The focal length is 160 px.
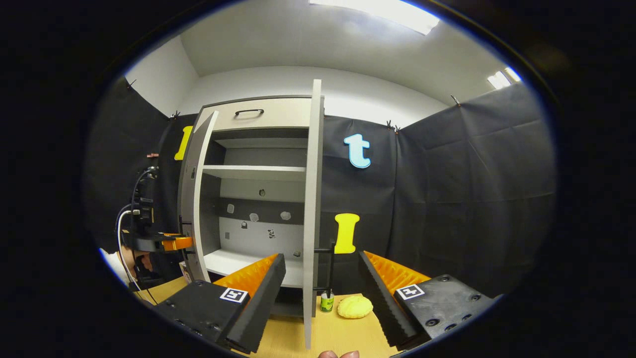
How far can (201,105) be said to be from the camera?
121.5cm

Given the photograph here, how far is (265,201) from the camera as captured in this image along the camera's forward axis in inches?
30.90

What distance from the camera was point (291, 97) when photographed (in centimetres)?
54.5

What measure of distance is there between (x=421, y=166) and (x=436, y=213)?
1.216ft

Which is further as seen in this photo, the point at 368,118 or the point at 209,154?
the point at 368,118

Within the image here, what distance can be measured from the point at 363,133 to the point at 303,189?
0.728m

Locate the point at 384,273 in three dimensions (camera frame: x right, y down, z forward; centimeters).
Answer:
(5.0, 7.8, 9.5)

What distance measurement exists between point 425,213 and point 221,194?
47.54 inches

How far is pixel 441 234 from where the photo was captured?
25.73 inches

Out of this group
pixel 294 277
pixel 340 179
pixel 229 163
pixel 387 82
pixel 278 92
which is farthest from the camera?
pixel 387 82

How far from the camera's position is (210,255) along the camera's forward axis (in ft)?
1.886

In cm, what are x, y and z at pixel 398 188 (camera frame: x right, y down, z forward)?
(59.2, 4.9, 107.7)

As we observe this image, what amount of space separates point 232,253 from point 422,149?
4.570 feet

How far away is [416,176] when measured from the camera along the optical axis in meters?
0.943

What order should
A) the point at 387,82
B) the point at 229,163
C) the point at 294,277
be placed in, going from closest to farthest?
the point at 294,277 → the point at 229,163 → the point at 387,82

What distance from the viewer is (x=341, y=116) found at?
4.012ft

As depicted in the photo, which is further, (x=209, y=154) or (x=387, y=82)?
(x=387, y=82)

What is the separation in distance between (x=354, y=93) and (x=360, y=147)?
102.6cm

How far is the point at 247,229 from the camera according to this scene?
75.4cm

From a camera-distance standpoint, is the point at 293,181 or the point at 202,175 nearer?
the point at 202,175

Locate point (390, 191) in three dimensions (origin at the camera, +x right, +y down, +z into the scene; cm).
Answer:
(53.2, 7.0, 109.5)

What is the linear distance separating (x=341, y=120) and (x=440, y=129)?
75.9 centimetres

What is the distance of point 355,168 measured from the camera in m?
1.070
